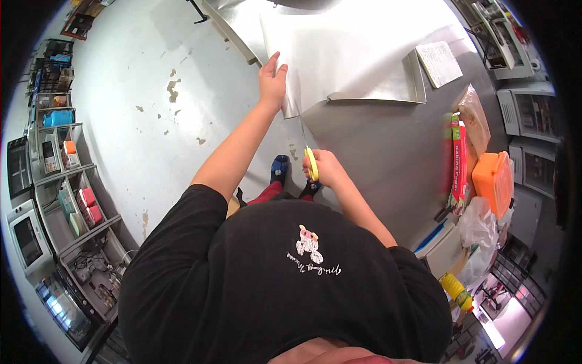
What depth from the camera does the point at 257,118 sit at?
0.343m

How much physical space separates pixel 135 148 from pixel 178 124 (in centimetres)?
57.9

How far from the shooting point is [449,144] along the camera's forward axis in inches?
17.78

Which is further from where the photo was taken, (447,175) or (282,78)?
(447,175)

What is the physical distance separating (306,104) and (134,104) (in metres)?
1.874

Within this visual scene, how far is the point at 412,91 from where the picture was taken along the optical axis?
0.420 meters

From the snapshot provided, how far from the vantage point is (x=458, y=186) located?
43.7cm

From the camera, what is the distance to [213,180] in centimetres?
30.4

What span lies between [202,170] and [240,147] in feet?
0.264

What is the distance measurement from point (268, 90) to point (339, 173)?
0.754 feet

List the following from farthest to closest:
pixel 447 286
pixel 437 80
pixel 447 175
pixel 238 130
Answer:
pixel 447 286 → pixel 447 175 → pixel 437 80 → pixel 238 130

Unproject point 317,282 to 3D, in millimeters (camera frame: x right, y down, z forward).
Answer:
(36, 105, 181)

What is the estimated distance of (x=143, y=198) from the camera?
4.628ft

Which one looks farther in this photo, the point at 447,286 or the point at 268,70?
the point at 447,286

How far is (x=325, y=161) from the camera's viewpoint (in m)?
0.373

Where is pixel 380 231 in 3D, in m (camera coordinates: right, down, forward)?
(0.196, 0.095, 0.340)

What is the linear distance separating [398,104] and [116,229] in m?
2.819

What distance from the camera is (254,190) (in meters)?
1.337

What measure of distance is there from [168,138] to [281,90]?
1.343 m

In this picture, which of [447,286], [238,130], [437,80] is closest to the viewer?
[238,130]

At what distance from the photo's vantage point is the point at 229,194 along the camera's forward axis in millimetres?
333

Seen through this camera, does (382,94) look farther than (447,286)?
No

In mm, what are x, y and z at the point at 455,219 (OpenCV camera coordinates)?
(689, 135, 501)
